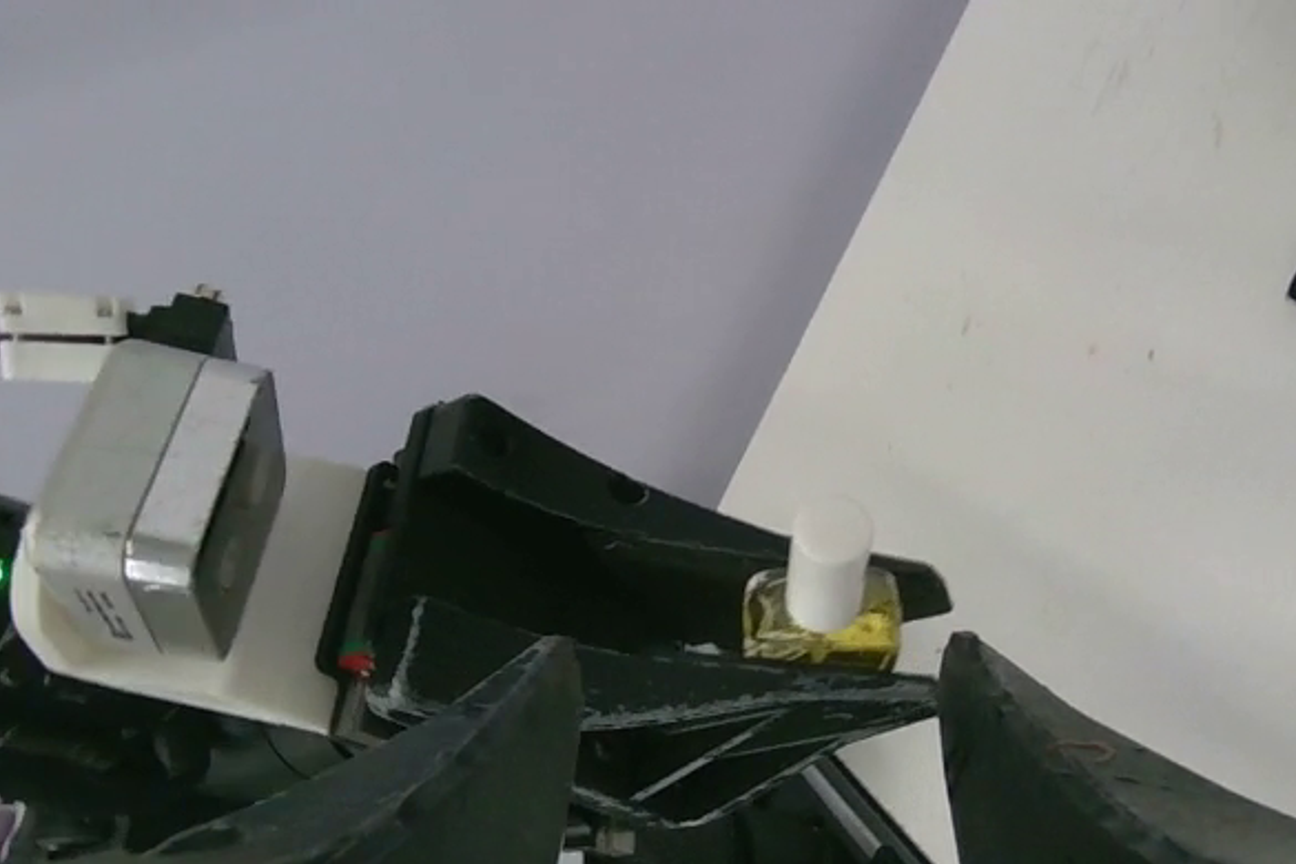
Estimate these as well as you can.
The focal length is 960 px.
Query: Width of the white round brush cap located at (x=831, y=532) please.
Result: 1.5 cm
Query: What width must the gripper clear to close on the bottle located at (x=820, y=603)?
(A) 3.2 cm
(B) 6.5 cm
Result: (A)
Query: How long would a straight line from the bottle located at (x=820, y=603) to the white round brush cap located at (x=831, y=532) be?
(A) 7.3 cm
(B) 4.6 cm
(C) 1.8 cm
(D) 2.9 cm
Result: (C)
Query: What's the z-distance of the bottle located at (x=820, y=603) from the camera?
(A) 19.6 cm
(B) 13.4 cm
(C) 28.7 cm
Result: (A)
